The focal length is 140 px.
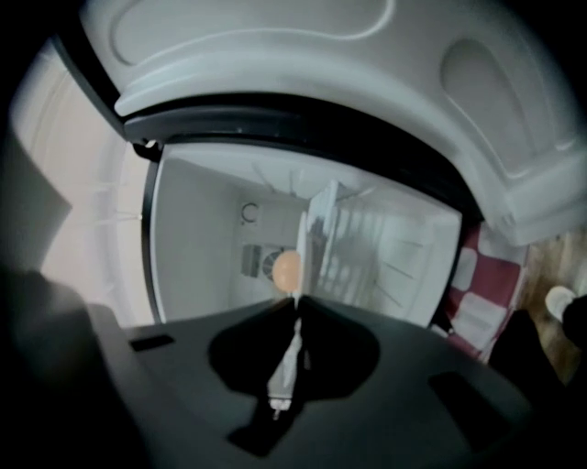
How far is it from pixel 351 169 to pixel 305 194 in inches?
5.42

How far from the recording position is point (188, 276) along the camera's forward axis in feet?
0.600

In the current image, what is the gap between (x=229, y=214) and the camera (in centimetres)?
29.6

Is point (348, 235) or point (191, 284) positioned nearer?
point (191, 284)

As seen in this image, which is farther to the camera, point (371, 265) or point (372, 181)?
point (371, 265)

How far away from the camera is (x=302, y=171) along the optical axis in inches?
5.44

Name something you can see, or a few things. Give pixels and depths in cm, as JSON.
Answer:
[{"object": "egg", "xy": [286, 269], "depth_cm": 14.6}]

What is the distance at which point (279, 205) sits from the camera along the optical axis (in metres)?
0.319

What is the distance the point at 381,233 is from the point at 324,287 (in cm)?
20.6

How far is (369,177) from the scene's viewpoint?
11.9 cm

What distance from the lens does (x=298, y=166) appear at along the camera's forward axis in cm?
12.5

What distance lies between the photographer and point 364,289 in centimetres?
34.3

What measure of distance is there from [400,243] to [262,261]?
32.0 cm

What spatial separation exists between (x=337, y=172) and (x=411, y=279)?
247mm

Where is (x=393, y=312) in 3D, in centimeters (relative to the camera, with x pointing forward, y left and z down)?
(22.9, -20.2, 17.1)

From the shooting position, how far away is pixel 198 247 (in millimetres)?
205

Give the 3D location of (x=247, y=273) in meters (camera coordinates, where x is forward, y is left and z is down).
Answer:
(0.337, 0.127, 0.109)

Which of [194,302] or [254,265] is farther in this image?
[254,265]
